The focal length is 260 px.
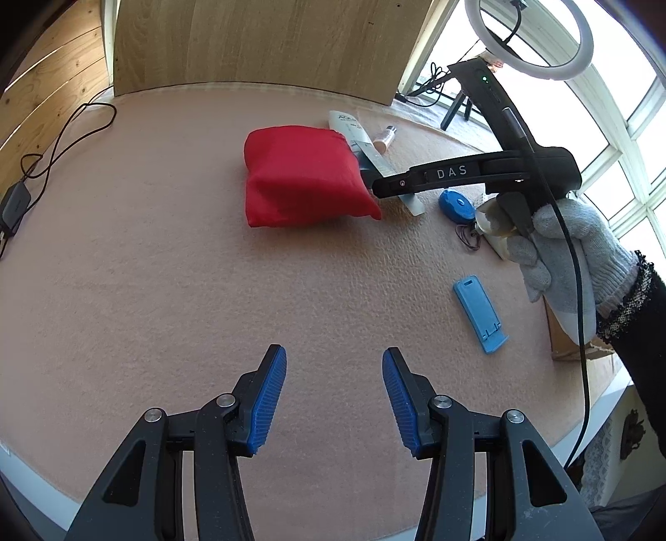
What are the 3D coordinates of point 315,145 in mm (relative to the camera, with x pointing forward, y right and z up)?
(202, -17, 121)

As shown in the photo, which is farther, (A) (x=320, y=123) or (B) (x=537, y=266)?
(A) (x=320, y=123)

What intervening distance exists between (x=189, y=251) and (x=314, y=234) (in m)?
0.106

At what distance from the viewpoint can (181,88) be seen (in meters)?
0.289

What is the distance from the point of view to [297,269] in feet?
0.650

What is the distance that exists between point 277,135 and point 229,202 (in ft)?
0.246

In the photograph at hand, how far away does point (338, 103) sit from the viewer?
13.50 inches

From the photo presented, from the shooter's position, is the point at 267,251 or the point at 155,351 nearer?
the point at 155,351

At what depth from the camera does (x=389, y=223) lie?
24.5 cm

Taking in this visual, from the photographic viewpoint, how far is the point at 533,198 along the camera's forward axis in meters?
0.137

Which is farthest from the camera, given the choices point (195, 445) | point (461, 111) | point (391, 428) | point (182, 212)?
point (461, 111)

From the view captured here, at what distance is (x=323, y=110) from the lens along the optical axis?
320 millimetres

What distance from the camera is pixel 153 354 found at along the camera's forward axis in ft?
0.462

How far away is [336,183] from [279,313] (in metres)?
0.105

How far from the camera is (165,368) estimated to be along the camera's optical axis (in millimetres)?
140

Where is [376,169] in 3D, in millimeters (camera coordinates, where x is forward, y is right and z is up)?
(235, 42, 114)

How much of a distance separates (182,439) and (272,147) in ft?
0.679
